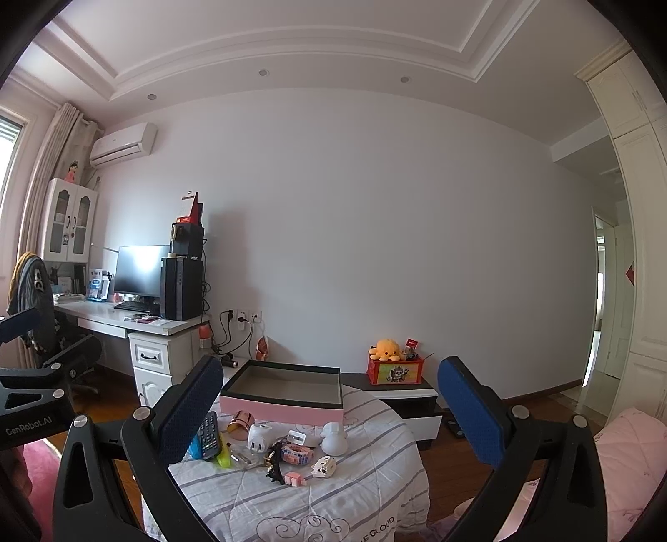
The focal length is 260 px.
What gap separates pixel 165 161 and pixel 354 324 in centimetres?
198.0

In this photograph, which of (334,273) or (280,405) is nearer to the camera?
(280,405)

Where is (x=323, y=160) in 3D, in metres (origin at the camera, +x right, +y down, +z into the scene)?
(-0.034, -0.875, 1.653)

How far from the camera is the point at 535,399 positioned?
1.67 m

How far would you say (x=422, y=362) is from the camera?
1.46m

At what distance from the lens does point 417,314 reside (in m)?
1.67

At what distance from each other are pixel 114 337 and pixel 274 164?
6.539 ft

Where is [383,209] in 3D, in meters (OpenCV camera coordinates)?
(0.373, -0.513, 1.662)

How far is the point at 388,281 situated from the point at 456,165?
1092 mm

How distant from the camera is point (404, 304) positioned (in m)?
1.67

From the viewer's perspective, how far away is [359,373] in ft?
5.43

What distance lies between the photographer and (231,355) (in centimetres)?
157.0

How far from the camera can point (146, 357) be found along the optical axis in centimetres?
108.9

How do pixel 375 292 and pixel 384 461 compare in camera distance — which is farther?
pixel 375 292

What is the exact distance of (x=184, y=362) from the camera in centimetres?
126.1

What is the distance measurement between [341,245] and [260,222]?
0.56 metres

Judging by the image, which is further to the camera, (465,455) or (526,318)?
(526,318)
